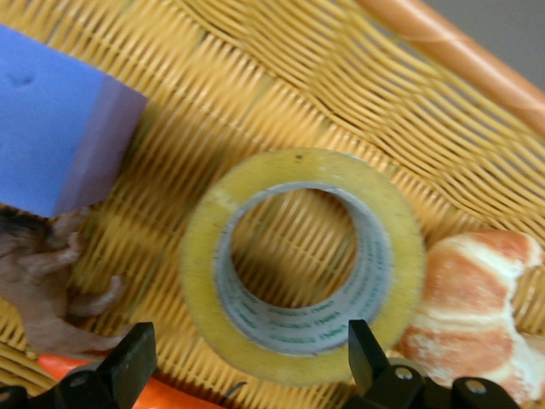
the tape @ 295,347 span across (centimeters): 11.0
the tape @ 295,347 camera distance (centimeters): 16.1
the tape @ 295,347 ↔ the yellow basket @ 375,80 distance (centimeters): 13.2
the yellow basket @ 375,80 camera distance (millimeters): 150
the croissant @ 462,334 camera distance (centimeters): 16.0
